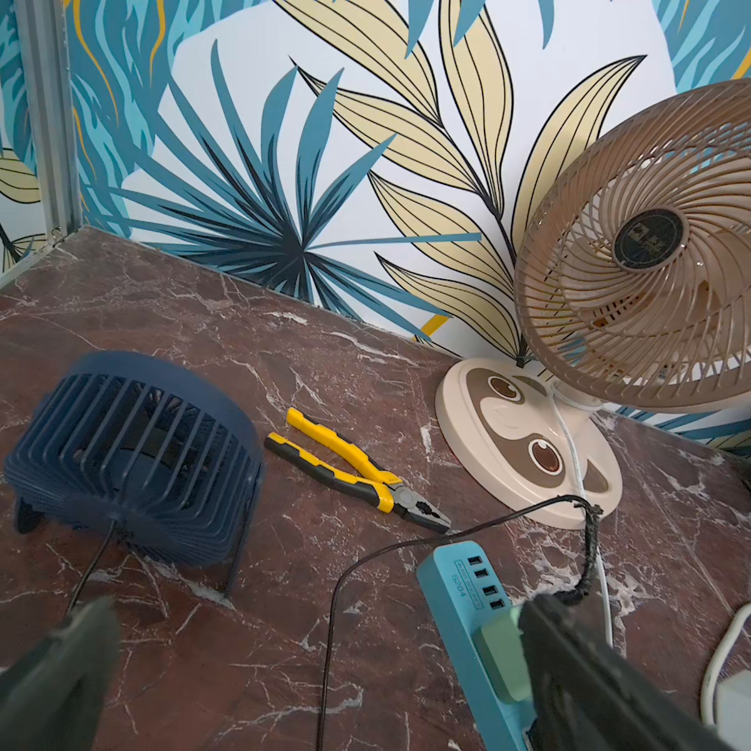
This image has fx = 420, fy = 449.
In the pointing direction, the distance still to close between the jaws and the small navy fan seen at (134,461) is 4 inches.
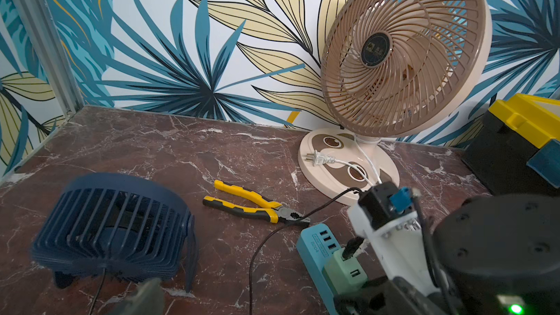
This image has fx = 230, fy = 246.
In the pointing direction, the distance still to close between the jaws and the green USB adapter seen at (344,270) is 5 inches.
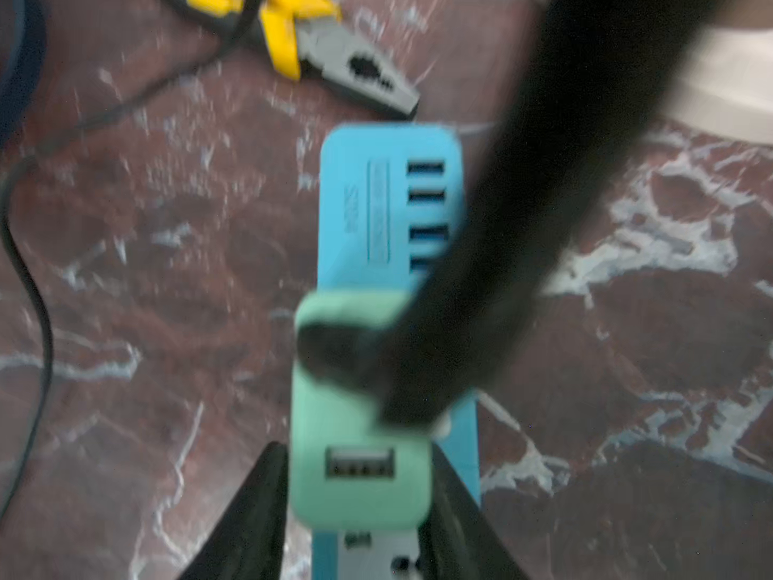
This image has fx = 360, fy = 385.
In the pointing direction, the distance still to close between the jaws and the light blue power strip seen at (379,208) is 2 inches.
